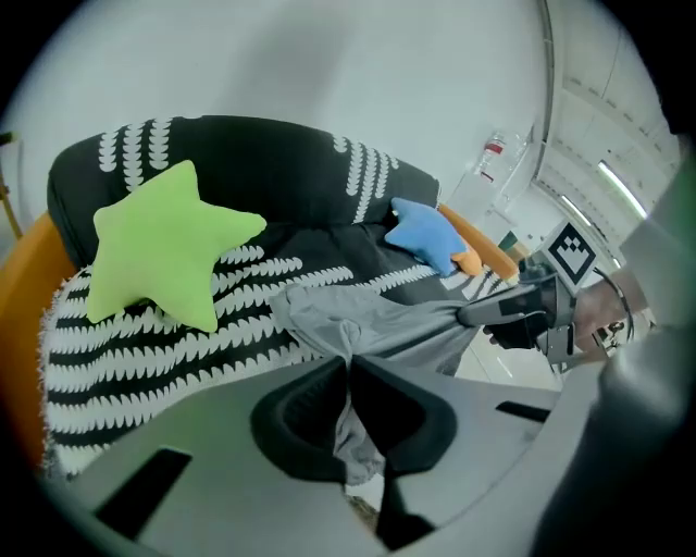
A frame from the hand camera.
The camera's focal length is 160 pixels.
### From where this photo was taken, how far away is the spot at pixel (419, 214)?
around 555 mm

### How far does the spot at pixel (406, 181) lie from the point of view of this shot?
around 653 mm

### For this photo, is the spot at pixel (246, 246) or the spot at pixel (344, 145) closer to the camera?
the spot at pixel (246, 246)

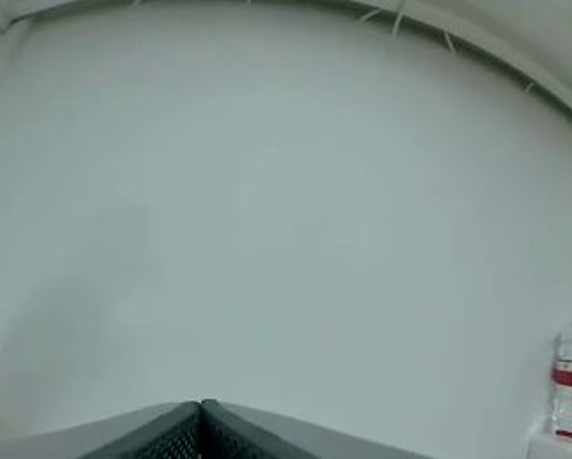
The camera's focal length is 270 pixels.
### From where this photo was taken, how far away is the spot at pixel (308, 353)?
around 746 mm

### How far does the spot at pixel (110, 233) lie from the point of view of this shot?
around 732 mm

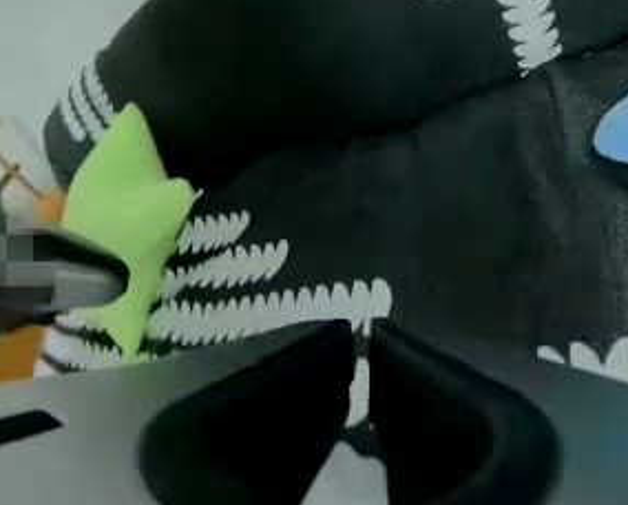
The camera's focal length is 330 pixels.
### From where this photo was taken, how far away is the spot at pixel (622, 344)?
around 141 mm

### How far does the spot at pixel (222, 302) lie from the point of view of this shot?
around 368 mm

